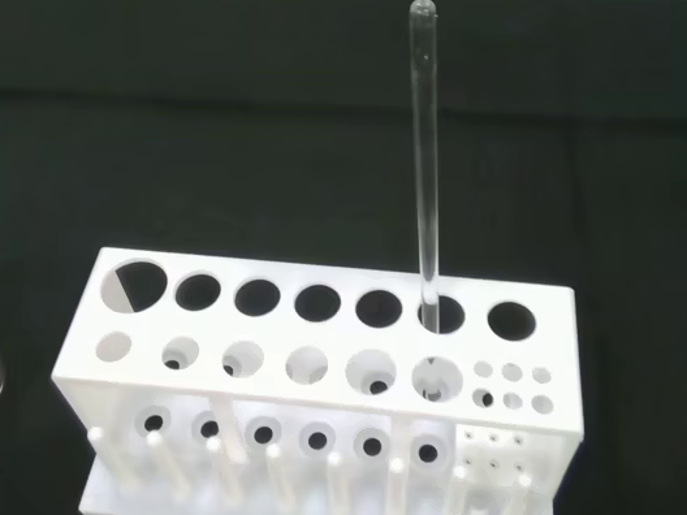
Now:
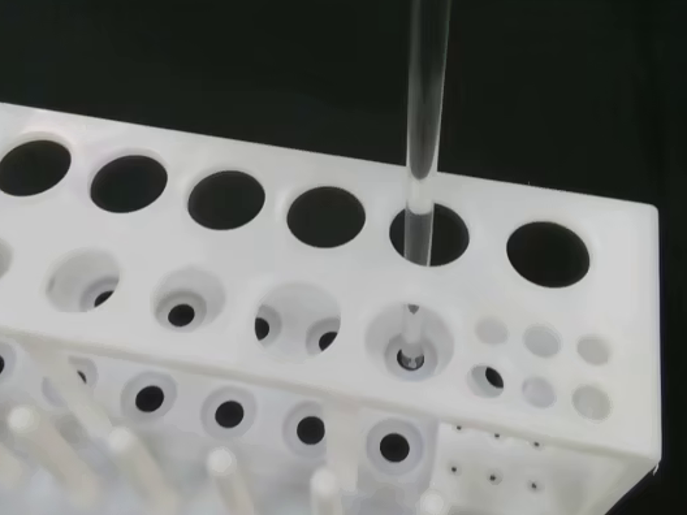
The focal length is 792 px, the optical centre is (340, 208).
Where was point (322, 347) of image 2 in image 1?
[372, 392]
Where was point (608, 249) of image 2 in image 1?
[546, 316]
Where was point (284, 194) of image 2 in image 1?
[352, 297]
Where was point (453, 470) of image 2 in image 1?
[467, 462]
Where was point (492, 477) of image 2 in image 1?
[492, 465]
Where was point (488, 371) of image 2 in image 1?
[484, 394]
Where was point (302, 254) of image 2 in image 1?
[368, 332]
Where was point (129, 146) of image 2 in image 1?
[253, 274]
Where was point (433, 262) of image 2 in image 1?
[443, 331]
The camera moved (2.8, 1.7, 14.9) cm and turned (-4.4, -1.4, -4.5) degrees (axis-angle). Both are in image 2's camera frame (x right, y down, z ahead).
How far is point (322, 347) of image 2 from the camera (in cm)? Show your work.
Match in image 1: (372, 392)
Lens distortion: small
With the camera's turn undone = (372, 392) rotated by (4.4, 1.4, 4.5) degrees = (379, 332)
Disparity in x = 379 - 322 = 57 px
Pixels from centre = 379 - 340 = 39 px
Depth = (focal length × move right - pixels from centre × move ahead) / disparity = (792 × 2.8 - 39 × 14.9) / 57 = (2217.6 - 581.1) / 57 = 1636.5 / 57 = 28.7 cm
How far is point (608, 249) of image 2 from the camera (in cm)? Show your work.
Match in image 1: (546, 316)
Lens distortion: small
With the camera's turn undone = (546, 316) rotated by (4.4, 1.4, 4.5) degrees = (558, 272)
Disparity in x = 558 - 608 = -50 px
Pixels from centre = 558 - 340 = 218 px
Depth = (focal length × move right - pixels from centre × move ahead) / disparity = (792 × 2.8 - 218 × 14.9) / (-50) = (2217.6 - 3248.2) / (-50) = -1030.6 / (-50) = 20.6 cm
